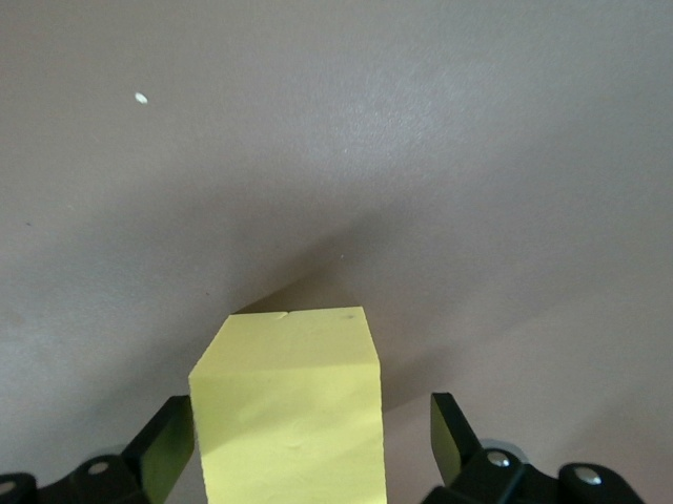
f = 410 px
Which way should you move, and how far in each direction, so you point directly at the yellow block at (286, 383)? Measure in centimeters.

0.6 cm to the left, 2.3 cm up

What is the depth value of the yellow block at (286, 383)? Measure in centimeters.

12.6 cm

